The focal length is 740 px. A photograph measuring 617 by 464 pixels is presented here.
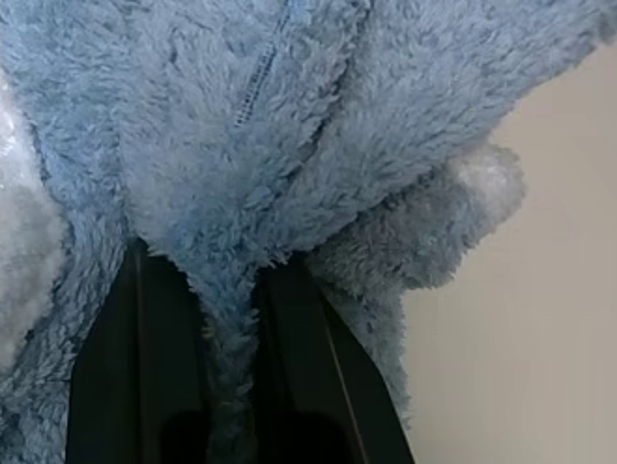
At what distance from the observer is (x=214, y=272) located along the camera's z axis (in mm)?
109

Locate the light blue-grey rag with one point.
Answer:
[232, 43]

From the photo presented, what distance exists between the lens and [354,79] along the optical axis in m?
0.113

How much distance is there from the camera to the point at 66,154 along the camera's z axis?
0.114 m

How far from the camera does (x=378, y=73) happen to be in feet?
0.371

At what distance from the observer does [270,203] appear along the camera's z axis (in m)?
0.110

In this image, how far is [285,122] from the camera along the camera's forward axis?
109mm
